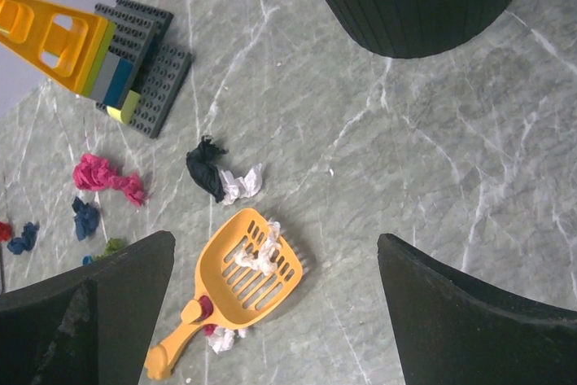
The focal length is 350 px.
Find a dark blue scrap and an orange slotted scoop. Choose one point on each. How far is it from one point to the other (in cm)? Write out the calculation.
Dark blue scrap: at (20, 244), depth ≈ 56.8 cm
Orange slotted scoop: at (246, 293), depth ≈ 39.4 cm
Offset in the image plane ≈ 38.8 cm
Depth offset = 56.8 − 39.4 = 17.4 cm
Total distance = √(offset in the image plane² + depth offset²) = √(38.8² + 17.4²) = 42.5 cm
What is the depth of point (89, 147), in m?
0.553
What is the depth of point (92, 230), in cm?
51.6
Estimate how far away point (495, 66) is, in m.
0.323
